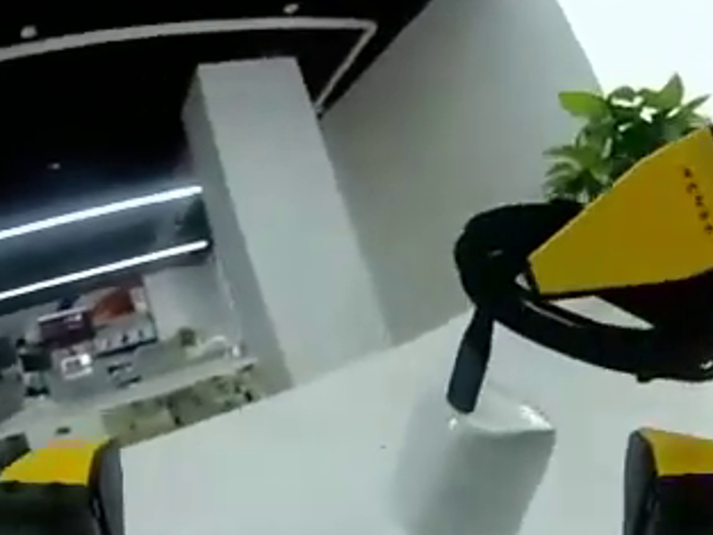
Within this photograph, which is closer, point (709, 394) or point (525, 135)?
point (709, 394)

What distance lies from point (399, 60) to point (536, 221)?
3.367 meters

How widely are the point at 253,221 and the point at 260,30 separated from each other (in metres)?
1.280

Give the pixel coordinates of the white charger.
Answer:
(477, 472)

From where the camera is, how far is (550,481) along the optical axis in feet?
0.905

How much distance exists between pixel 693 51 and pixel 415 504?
7.568 ft

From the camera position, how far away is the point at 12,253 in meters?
4.159

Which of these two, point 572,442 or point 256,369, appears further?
point 256,369

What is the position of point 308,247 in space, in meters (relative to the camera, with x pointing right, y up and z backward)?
(-0.286, 0.121, -2.889)

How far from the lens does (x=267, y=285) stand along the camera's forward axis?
2.725 m

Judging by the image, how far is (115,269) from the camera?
4.671 m

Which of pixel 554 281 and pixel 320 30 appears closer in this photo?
pixel 554 281

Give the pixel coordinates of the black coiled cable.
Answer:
[613,308]

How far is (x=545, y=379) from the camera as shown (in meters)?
0.481

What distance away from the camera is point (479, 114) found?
8.985 feet

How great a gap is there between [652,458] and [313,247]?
284.6 centimetres

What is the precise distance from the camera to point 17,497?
6.9cm

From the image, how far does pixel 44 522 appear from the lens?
64mm

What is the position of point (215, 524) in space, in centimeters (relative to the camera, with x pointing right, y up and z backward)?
(-12.5, -23.1, -37.5)
